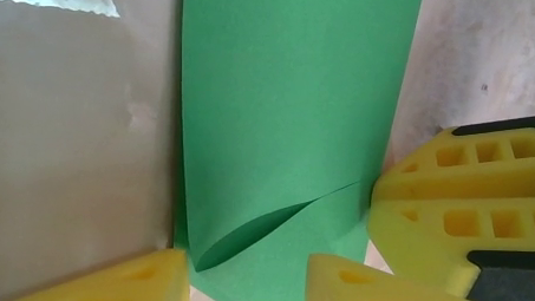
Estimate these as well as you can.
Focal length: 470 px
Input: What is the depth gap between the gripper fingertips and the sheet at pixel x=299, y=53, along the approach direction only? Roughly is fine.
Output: approximately 35 mm
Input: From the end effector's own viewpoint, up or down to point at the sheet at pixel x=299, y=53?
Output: up
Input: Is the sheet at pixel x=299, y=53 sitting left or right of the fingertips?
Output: right
